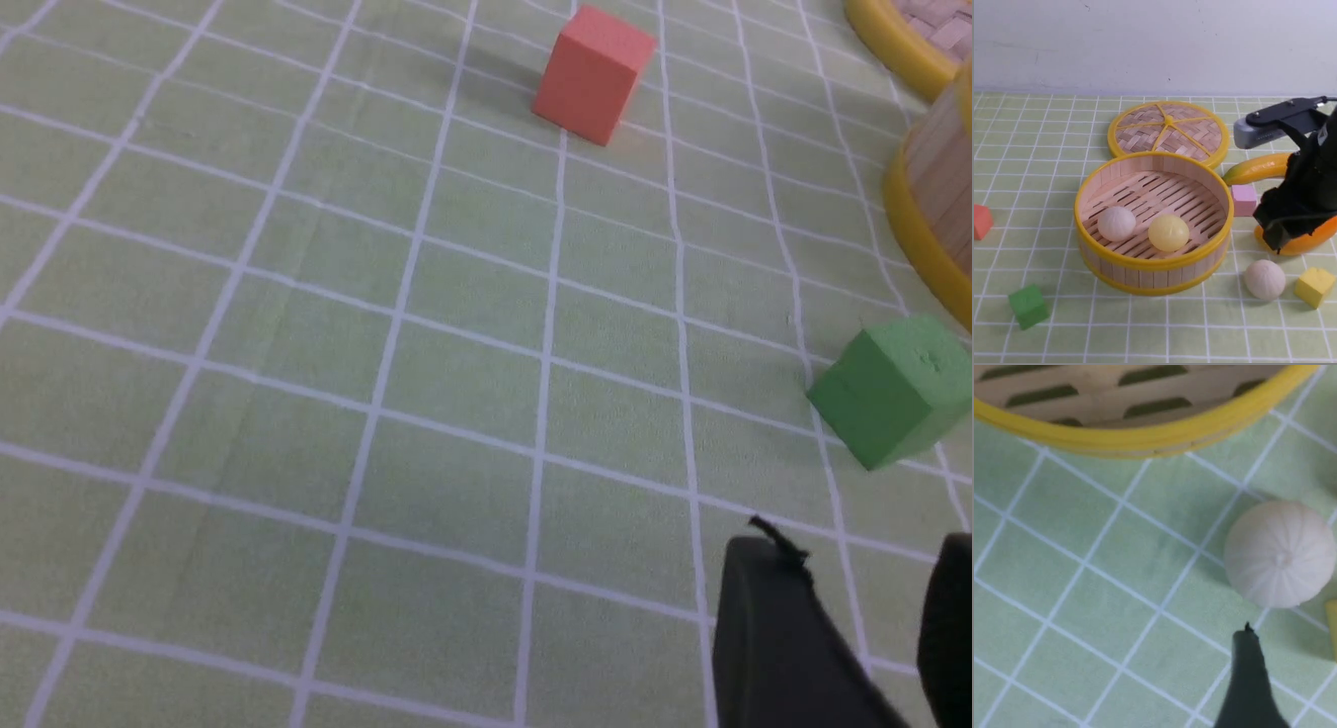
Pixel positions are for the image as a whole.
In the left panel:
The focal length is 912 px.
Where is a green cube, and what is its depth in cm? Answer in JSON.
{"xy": [901, 390], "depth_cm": 28.4}
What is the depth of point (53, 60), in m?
0.307
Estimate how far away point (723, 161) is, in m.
0.405
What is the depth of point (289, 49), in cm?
35.4
